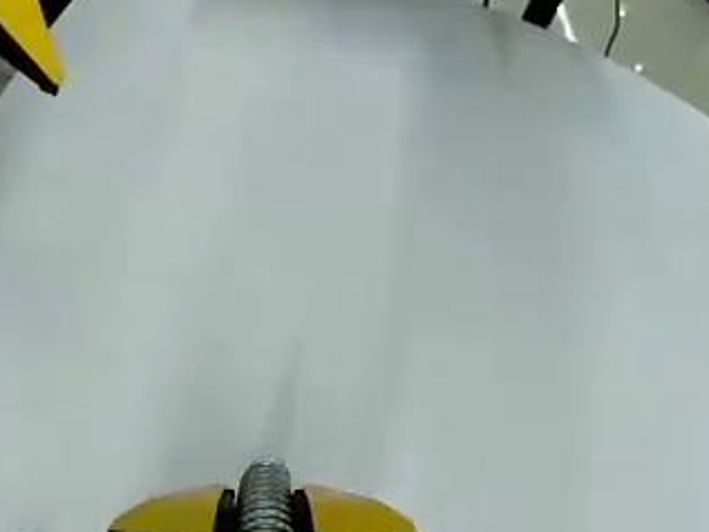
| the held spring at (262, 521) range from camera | 4 in. |
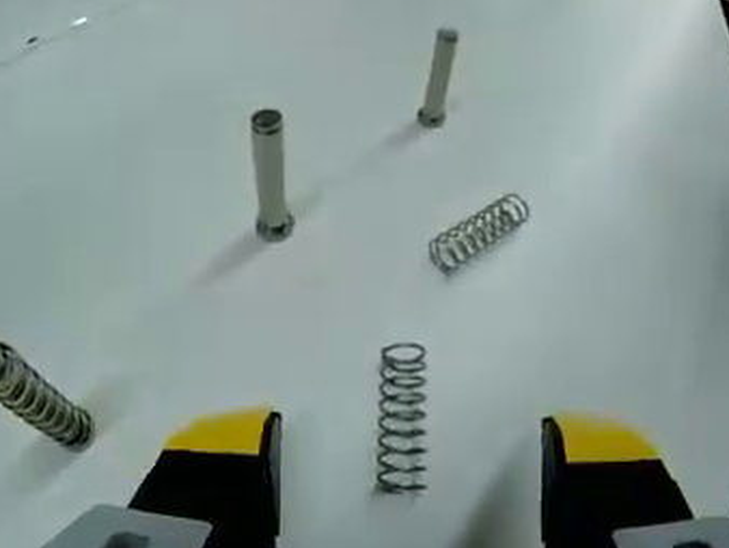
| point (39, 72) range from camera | 11 in. |
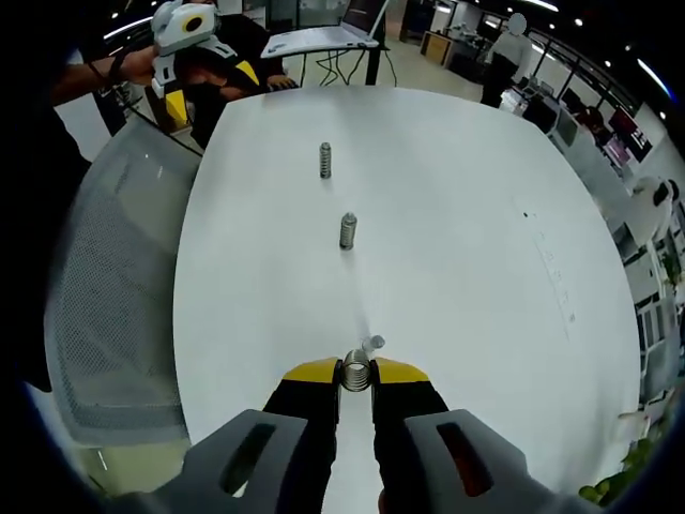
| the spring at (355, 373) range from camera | 4 in. |
